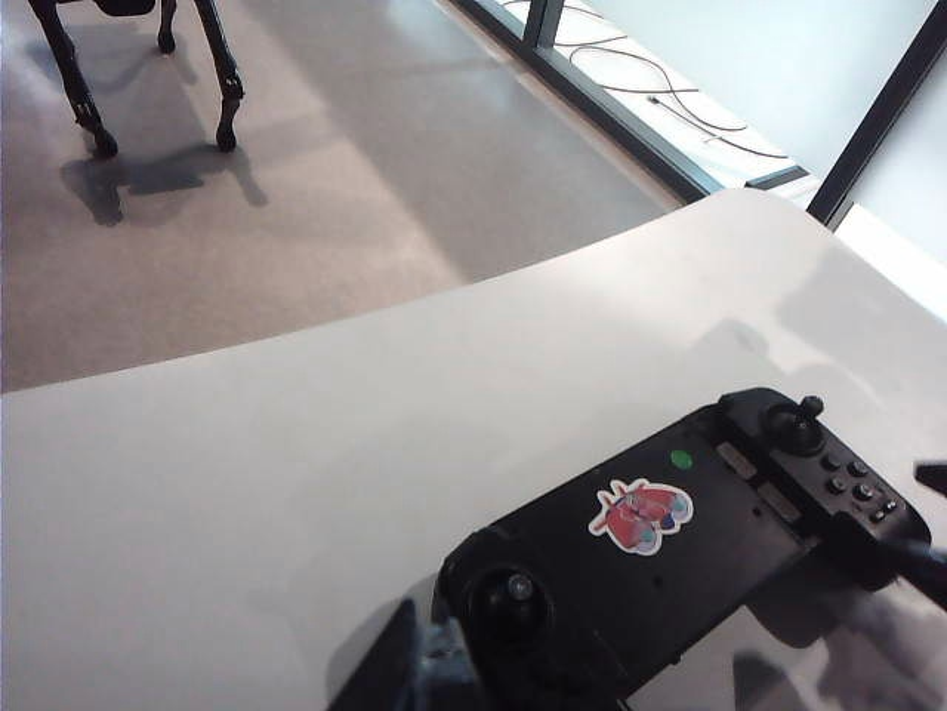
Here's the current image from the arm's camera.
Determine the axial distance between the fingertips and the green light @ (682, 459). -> About 19.3 cm.
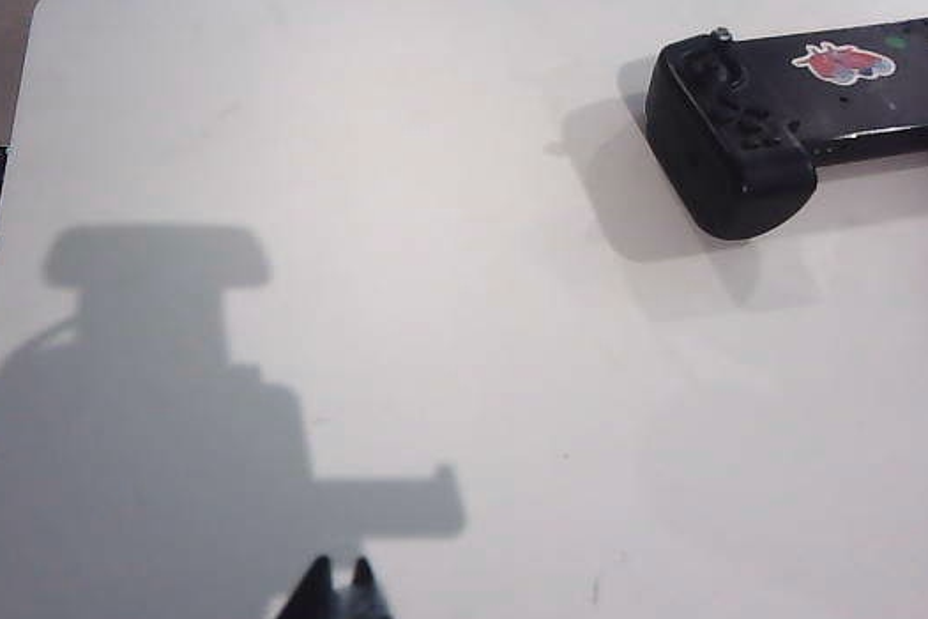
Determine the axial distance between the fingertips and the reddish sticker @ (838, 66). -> About 34.0 cm.
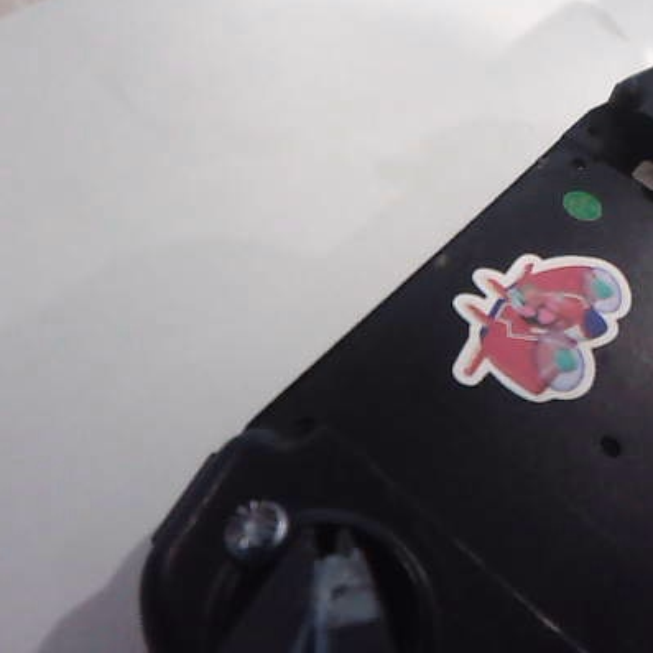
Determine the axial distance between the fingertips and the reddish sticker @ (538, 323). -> About 7.1 cm.
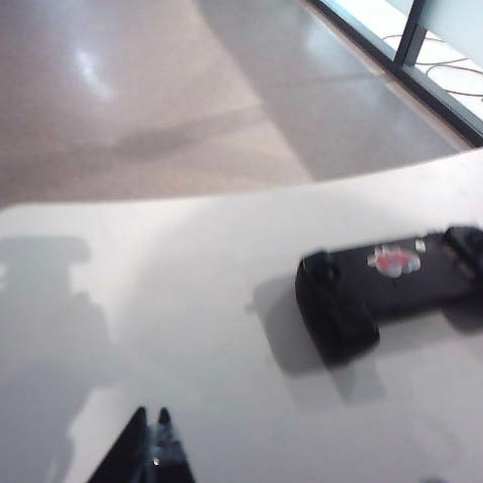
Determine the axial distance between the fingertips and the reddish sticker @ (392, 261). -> About 32.6 cm.
